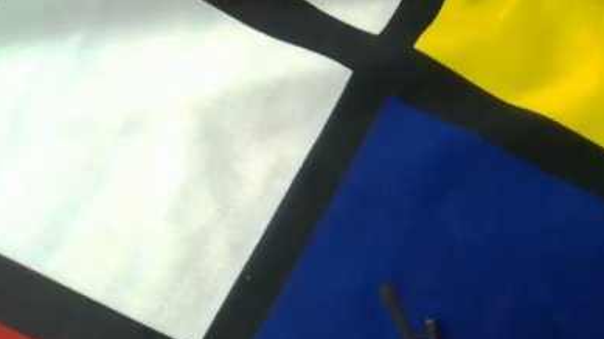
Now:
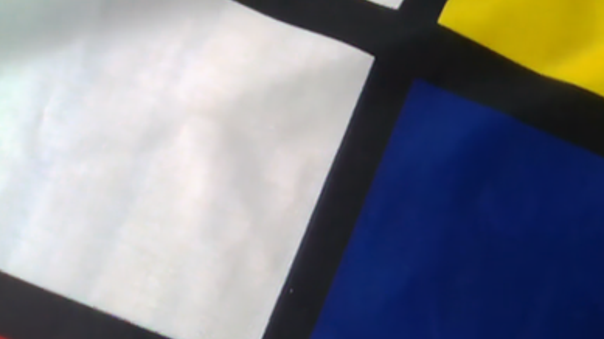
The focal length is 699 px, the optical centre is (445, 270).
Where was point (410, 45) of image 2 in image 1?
[387, 65]
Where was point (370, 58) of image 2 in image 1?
[348, 72]
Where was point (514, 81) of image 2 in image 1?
[481, 105]
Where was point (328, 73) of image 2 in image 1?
[307, 82]
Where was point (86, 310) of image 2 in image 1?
[39, 280]
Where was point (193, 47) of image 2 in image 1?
[183, 49]
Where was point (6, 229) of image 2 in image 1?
out of view
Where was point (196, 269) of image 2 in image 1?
[156, 250]
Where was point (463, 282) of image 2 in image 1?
[420, 284]
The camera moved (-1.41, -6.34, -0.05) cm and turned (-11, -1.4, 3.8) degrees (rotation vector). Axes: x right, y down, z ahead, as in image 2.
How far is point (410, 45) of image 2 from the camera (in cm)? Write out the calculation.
Match in image 1: (387, 65)
Lens distortion: small
Corrected for the turn = (387, 65) rotated by (11, 1.4, -3.8) degrees = (381, -87)
Shift in y = -87 - 45 = -132 px
Pixels from centre = -87 - 270 = -357 px
Depth = (focal length * move down - pixels from centre * move ahead) / shift = (699 * (-6.34) - (-357) * (-0.05)) / (-132) = (-4431.66 - 17.85) / (-132) = -4449.51 / (-132) = 33.7 cm
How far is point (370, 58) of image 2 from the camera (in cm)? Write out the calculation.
Match in image 1: (348, 72)
Lens distortion: small
Corrected for the turn = (348, 72) rotated by (11, 1.4, -3.8) degrees = (340, -75)
Shift in y = -75 - 58 = -133 px
Pixels from centre = -75 - 270 = -345 px
Depth = (focal length * move down - pixels from centre * move ahead) / shift = (699 * (-6.34) - (-345) * (-0.05)) / (-133) = (-4431.66 - 17.25) / (-133) = -4448.91 / (-133) = 33.5 cm
